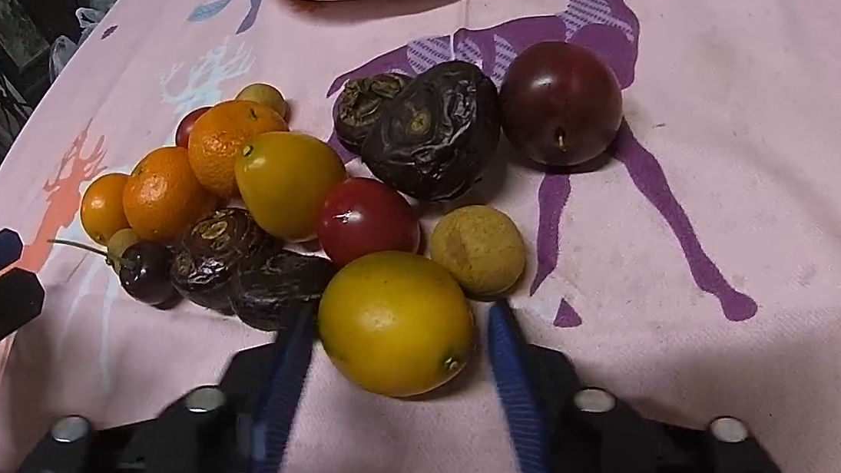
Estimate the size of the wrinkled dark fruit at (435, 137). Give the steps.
Real size: about 4.4 cm
Edges: (404, 192), (475, 67)
Size in the image = sqrt((475 - 404)^2 + (192 - 67)^2) = 144 px
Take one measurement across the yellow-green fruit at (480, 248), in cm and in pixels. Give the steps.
Real size: about 2.6 cm
Edges: (446, 215), (516, 282)
Size in the image = sqrt((516 - 446)^2 + (282 - 215)^2) = 97 px
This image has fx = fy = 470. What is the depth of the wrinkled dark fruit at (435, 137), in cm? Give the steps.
Distance from the camera = focal length * real size / size in the image = 470 * 4.4 / 144 = 14.4 cm
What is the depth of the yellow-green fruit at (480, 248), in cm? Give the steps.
Distance from the camera = focal length * real size / size in the image = 470 * 2.6 / 97 = 12.6 cm
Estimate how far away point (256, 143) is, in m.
0.154
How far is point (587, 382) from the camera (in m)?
0.107
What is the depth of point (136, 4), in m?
0.479
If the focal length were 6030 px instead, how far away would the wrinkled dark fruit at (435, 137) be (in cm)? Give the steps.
Distance from the camera = focal length * real size / size in the image = 6030 * 4.4 / 144 = 184.3 cm
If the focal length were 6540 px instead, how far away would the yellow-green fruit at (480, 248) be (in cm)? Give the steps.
Distance from the camera = focal length * real size / size in the image = 6540 * 2.6 / 97 = 175.3 cm
